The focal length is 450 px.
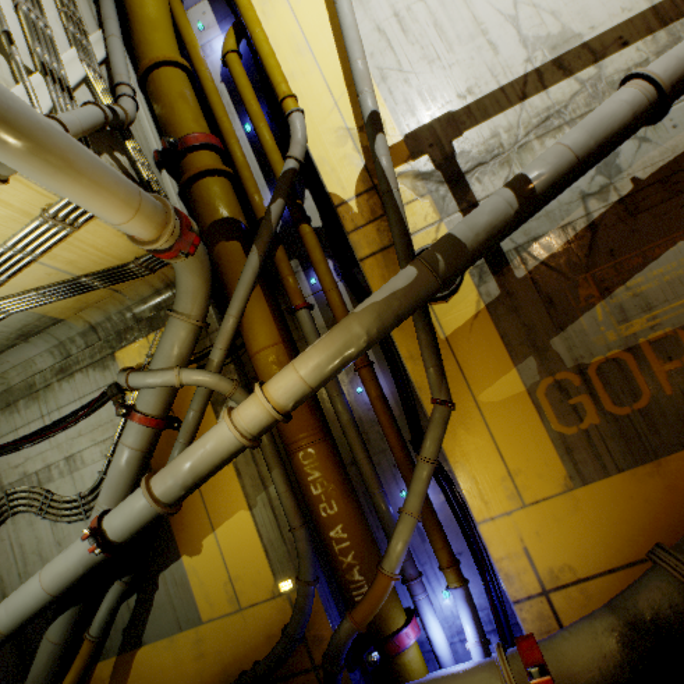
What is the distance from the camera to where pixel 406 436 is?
21.8 ft

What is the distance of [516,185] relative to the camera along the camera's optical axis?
5.20 metres

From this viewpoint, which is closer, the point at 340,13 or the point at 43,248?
the point at 43,248

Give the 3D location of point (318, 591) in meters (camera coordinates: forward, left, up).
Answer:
(6.13, 0.34, -3.57)

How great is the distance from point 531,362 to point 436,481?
2.12 meters

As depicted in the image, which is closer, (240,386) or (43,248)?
(43,248)

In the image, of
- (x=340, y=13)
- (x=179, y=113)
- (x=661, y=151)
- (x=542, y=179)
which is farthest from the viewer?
(x=179, y=113)

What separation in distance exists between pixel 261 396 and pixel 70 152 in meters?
3.03

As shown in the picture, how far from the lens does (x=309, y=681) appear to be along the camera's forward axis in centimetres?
596

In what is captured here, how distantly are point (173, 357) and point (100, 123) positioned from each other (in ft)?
9.73

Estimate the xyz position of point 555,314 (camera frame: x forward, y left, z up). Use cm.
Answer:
(605, -284, 35)

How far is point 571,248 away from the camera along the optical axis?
614cm

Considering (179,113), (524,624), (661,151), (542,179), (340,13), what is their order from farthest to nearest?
1. (179,113)
2. (340,13)
3. (661,151)
4. (524,624)
5. (542,179)

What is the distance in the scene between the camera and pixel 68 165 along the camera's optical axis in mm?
3843

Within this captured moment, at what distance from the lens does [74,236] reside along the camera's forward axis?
5.45m

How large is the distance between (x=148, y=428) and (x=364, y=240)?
164 inches

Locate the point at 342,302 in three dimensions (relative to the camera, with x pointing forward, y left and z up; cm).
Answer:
(675, 1, 56)

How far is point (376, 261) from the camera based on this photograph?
21.9ft

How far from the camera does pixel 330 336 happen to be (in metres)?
5.40

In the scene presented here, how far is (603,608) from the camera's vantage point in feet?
15.3

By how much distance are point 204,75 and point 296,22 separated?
174 centimetres

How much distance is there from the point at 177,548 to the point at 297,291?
4364 mm

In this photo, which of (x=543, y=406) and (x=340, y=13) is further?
(x=340, y=13)
